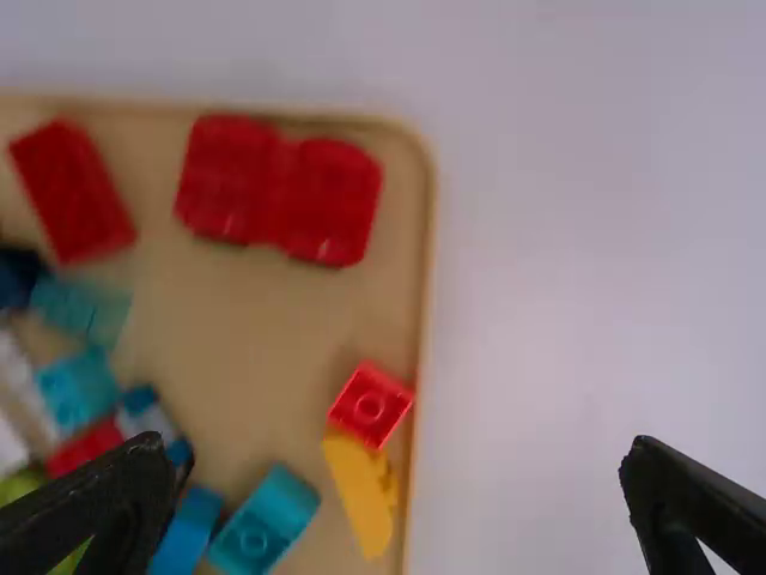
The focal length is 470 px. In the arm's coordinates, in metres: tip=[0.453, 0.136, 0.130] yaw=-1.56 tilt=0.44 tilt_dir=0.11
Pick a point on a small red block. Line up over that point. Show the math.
Small red block: pixel (371, 405)
Where the gripper would land: (409, 351)
Offset right in the picture ≈ -0.018 m
Offset up in the picture ≈ -0.025 m
Picture right, in the arm's axes = (cos(yaw), sin(yaw)) = (cos(-1.56), sin(-1.56)) = (0.011, -1.000)
Picture up, in the arm's axes = (-sin(yaw), cos(yaw)) = (1.000, 0.011)
Move = offset right × picture right + offset up × picture up = -0.018 × (0.011, -1.000) + (-0.025) × (1.000, 0.011) = (-0.025, 0.018) m
Goal = tip + move = (0.453, 0.136) + (-0.025, 0.018) = (0.428, 0.154) m
Distance to move = √((-0.025)² + 0.018²) = 0.031 m
Already lined up (within 0.02 m)? 0.031 ≥ 0.02, so no
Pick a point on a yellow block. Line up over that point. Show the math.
Yellow block: pixel (358, 494)
Where the gripper would land: (409, 351)
Offset right in the picture ≈ -0.024 m
Offset up in the picture ≈ -0.065 m
Picture right, in the arm's axes = (cos(yaw), sin(yaw)) = (cos(-1.56), sin(-1.56)) = (0.011, -1.000)
Picture up, in the arm's axes = (-sin(yaw), cos(yaw)) = (1.000, 0.011)
Move = offset right × picture right + offset up × picture up = -0.024 × (0.011, -1.000) + (-0.065) × (1.000, 0.011) = (-0.065, 0.023) m
Goal = tip + move = (0.453, 0.136) + (-0.065, 0.023) = (0.388, 0.159) m
Distance to move = √((-0.065)² + 0.023²) = 0.069 m
Already lined up (within 0.02 m)? 0.069 ≥ 0.02, so no
